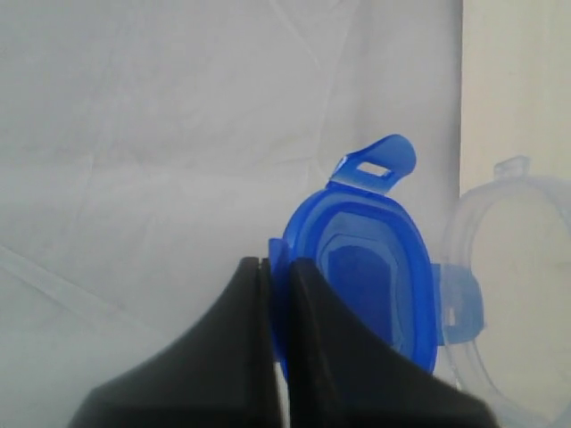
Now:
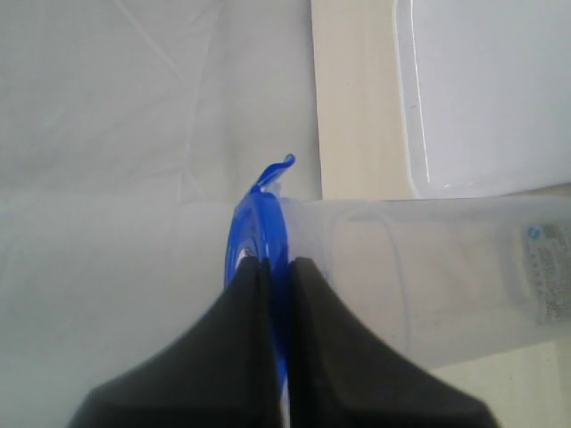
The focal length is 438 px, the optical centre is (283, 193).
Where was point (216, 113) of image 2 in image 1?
[349, 102]
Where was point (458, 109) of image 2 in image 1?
out of view
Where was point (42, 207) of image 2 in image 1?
[178, 184]
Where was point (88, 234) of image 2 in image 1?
[216, 214]
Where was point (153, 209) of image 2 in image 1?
[279, 197]
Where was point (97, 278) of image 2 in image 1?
[221, 258]
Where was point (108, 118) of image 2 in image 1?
[244, 102]
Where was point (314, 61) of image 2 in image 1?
[463, 49]
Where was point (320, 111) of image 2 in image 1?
[466, 105]
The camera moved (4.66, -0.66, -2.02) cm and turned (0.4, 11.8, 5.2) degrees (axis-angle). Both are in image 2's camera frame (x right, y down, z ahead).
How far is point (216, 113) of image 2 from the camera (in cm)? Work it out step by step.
Match in image 1: (349, 102)
Lens distortion: small
Corrected for the turn = (349, 102) rotated by (-0.4, -11.8, -5.2) degrees = (250, 104)
Disparity in x = 250 − 216 = 34 px
Pixels from centre = 250 − 283 = -33 px
Depth = (focal length × move right − pixels from centre × move ahead) / disparity = (438 × 4.66 − (-33) × (-2.02)) / 34 = (2041.08 − 66.66) / 34 = 1974.42 / 34 = 58.1 cm
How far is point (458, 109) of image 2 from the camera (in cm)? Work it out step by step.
Match in image 1: out of view, so can't triangulate
Estimated depth ≈ 31.1 cm
